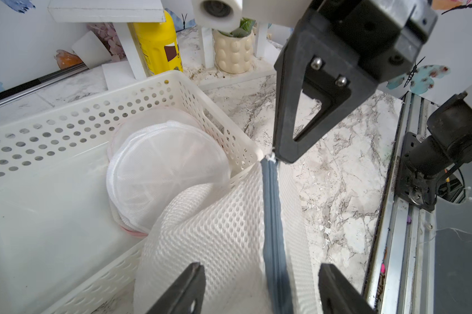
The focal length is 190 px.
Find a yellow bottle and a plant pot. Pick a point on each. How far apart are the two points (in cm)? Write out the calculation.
Yellow bottle: at (157, 36), depth ≈ 35.3 cm
Plant pot: at (233, 50), depth ≈ 44.4 cm
Gap in the image plane ≈ 13.4 cm
Depth gap = 44.4 - 35.3 = 9.1 cm
Distance = √(gap in the image plane² + depth gap²) = √(13.4² + 9.1²) = 16.2 cm
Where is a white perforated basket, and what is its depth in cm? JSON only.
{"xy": [65, 255], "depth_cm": 24.0}
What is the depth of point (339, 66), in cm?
11.0
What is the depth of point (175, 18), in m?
0.605
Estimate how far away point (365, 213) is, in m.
0.342
